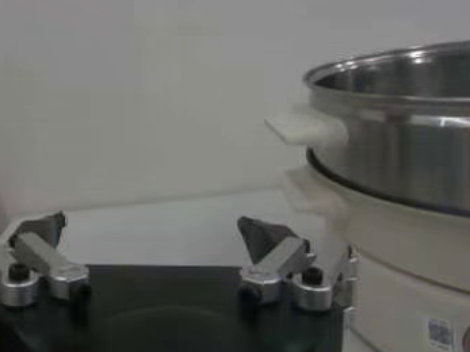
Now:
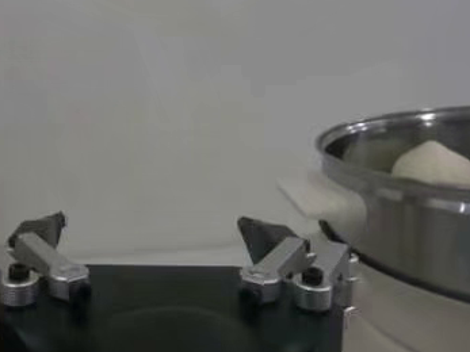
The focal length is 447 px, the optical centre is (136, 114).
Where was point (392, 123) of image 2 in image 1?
[381, 61]
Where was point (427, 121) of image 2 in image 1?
[416, 58]
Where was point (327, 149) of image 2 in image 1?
[314, 83]
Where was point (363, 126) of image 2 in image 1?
[352, 64]
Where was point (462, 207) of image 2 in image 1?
[442, 121]
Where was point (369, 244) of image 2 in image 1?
[351, 167]
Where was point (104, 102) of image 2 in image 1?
[101, 55]
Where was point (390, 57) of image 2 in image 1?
[389, 2]
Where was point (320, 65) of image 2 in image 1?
[317, 12]
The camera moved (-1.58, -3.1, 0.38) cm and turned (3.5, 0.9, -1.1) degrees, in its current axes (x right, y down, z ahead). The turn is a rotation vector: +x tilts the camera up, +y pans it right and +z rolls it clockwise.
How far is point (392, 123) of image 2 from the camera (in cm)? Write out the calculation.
In image 1: (381, 61)
Lens distortion: small
Without the rotation = (381, 61) rotated by (-3.5, -0.9, 1.1) degrees = (371, 93)
Disparity in y = 93 - 123 = -30 px
Pixels from centre = 93 - 114 = -21 px
Depth = (focal length * move down - pixels from centre * move ahead) / disparity = (447 * (-3.1) - (-21) * 0.38) / (-30) = (-1385.7 - (-7.98)) / (-30) = -1377.72 / (-30) = 45.9 cm
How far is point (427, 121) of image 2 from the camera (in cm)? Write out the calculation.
In image 1: (416, 58)
Lens distortion: small
Without the rotation = (416, 58) rotated by (-3.5, -0.9, 1.1) degrees = (406, 91)
Disparity in y = 91 - 121 = -30 px
Pixels from centre = 91 - 114 = -23 px
Depth = (focal length * move down - pixels from centre * move ahead) / disparity = (447 * (-3.1) - (-23) * 0.38) / (-30) = (-1385.7 - (-8.74)) / (-30) = -1376.96 / (-30) = 45.9 cm
